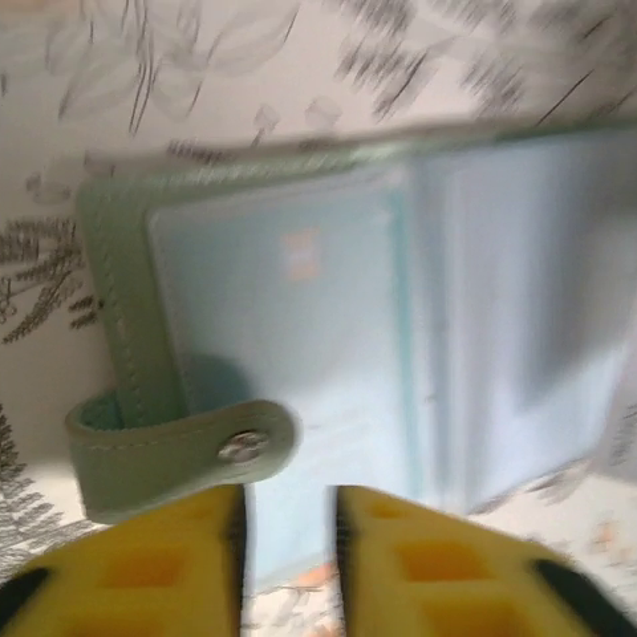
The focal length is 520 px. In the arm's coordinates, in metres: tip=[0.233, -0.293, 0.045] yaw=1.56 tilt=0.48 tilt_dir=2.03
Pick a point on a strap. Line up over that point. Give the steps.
Strap: pixel (134, 470)
Spot straight below the gripper: (267, 478)
Offset right in the image ≈ -0.025 m
Offset up in the image ≈ 0.007 m
Image right, in the arm's axes = (cos(yaw), sin(yaw)) = (cos(1.56), sin(1.56)) = (0.011, 1.000)
Image up, in the arm's axes = (-sin(yaw), cos(yaw)) = (-1.000, 0.011)
Move = offset right × image right + offset up × image up = -0.025 × (0.011, 1.000) + 0.007 × (-1.000, 0.011) = (-0.007, -0.025) m
Goal = tip + move = (0.233, -0.293) + (-0.007, -0.025) = (0.226, -0.318) m
Distance to move = √((-0.007)² + (-0.025)²) = 0.026 m
Lined up before moving (within 0.02 m)? 0.026 ≥ 0.02, so no
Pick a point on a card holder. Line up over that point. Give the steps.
Card holder: pixel (366, 292)
Spot straight below the gripper: (267, 478)
Offset right in the image ≈ 0.031 m
Offset up in the image ≈ 0.032 m
Image right, in the arm's axes = (cos(yaw), sin(yaw)) = (cos(1.56), sin(1.56)) = (0.011, 1.000)
Image up, in the arm's axes = (-sin(yaw), cos(yaw)) = (-1.000, 0.011)
Move = offset right × image right + offset up × image up = 0.031 × (0.011, 1.000) + 0.032 × (-1.000, 0.011) = (-0.032, 0.031) m
Goal = tip + move = (0.233, -0.293) + (-0.032, 0.031) = (0.201, -0.262) m
Distance to move = √((-0.032)² + 0.031²) = 0.045 m
Lined up before moving (within 0.02 m)? 0.045 ≥ 0.02, so no
